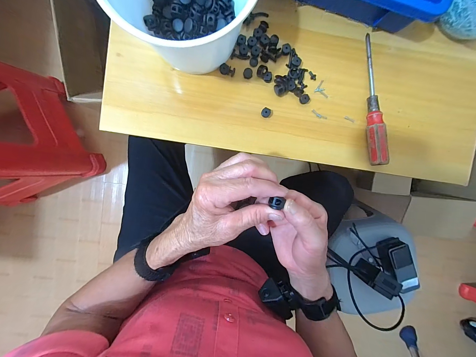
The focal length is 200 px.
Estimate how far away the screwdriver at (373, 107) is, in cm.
30.2
